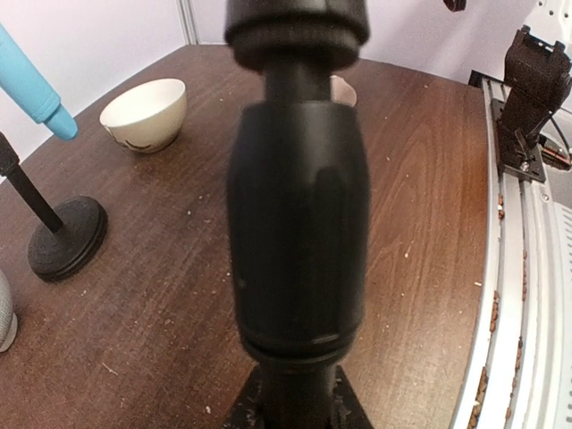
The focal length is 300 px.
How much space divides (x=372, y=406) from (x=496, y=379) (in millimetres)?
97

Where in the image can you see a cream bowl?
[147, 112]

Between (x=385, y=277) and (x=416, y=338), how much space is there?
55 mm

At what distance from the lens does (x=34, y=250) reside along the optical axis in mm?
242

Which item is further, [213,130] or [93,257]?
[213,130]

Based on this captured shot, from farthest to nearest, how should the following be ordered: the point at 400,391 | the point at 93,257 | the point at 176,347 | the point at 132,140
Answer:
1. the point at 132,140
2. the point at 93,257
3. the point at 176,347
4. the point at 400,391

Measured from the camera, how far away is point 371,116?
374mm

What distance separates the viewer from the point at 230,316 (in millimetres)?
215

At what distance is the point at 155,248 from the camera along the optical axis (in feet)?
0.850

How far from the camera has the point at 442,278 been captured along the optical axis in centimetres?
22.4

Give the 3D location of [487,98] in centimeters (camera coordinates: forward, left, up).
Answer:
(41.7, -33.6, 21.6)

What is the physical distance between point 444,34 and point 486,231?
43.3cm

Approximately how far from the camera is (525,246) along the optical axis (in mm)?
239

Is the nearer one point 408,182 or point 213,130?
point 408,182

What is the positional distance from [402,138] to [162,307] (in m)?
0.320

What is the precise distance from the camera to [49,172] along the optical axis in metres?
0.360

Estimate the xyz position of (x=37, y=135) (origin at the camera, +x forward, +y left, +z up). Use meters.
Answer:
(0.427, 0.506, 0.173)

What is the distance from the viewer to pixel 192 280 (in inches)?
9.31
